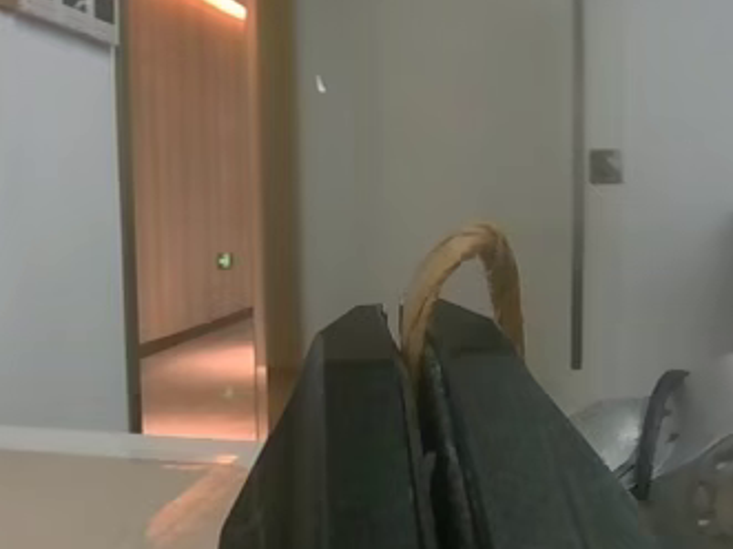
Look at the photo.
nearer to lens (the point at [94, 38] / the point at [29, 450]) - The point at [29, 450].
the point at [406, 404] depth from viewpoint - 7.4 cm.
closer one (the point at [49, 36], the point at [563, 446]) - The point at [563, 446].
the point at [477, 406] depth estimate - 7.2 cm.
